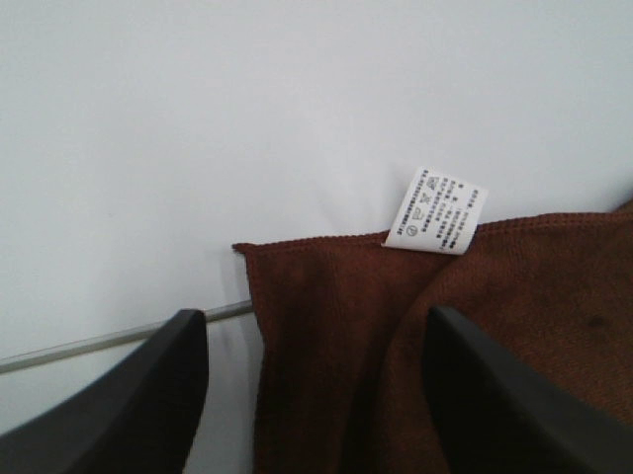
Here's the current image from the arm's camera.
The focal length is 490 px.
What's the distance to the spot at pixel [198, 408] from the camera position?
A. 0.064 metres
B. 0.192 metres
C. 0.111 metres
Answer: C. 0.111 metres
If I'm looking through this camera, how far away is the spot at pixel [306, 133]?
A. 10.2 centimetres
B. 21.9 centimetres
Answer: B. 21.9 centimetres
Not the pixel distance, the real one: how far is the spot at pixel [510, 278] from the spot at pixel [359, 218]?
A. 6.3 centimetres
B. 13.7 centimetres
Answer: A. 6.3 centimetres
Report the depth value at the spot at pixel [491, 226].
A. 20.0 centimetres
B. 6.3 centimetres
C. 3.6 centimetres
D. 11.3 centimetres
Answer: A. 20.0 centimetres
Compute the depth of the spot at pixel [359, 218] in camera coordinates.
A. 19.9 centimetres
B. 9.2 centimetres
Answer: A. 19.9 centimetres
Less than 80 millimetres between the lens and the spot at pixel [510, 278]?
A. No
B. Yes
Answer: A. No
